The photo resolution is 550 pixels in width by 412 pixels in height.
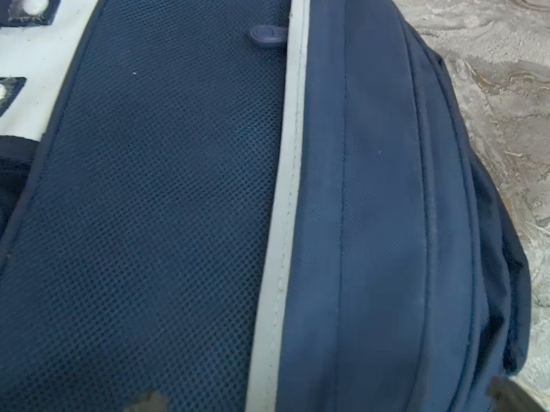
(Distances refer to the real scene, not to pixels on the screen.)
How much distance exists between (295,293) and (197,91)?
0.097m

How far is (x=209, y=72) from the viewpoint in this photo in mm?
177

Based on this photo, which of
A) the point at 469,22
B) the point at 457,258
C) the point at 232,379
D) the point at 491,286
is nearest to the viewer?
the point at 232,379

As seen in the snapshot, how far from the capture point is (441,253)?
0.145 m

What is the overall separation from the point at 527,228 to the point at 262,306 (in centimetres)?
26.0

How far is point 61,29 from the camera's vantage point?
0.702 feet

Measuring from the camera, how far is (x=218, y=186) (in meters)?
0.152

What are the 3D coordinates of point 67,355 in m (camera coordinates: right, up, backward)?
(-0.065, -0.045, -0.132)

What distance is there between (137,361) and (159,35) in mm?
139

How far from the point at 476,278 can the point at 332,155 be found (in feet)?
0.260

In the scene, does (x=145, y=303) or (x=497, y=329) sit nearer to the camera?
(x=145, y=303)

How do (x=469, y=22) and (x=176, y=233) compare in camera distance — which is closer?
(x=176, y=233)

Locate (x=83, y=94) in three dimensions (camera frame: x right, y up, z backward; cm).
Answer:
(-8.2, 4.6, -17.5)

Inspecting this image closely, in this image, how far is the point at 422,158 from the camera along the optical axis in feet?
0.517

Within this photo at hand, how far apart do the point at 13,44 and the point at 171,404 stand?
0.196 metres

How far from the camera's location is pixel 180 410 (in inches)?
4.87

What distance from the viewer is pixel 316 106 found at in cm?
16.1

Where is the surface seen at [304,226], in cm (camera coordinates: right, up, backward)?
(1.2, -0.7, -14.0)

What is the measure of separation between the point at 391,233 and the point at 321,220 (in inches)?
1.16

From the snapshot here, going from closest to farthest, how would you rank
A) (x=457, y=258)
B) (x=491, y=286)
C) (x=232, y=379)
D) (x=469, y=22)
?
(x=232, y=379), (x=457, y=258), (x=491, y=286), (x=469, y=22)

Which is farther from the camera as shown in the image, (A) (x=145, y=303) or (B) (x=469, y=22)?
(B) (x=469, y=22)

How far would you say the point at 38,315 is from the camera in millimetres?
138

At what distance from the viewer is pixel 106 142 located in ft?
0.536
